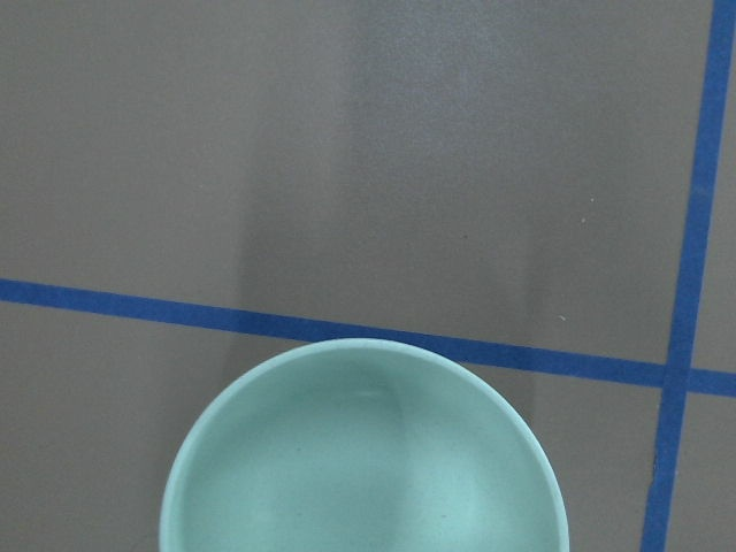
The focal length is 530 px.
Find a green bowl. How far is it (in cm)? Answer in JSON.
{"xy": [351, 445], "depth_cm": 22.4}
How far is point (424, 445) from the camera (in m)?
0.22
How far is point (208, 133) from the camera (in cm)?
23.5
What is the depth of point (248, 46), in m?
0.23
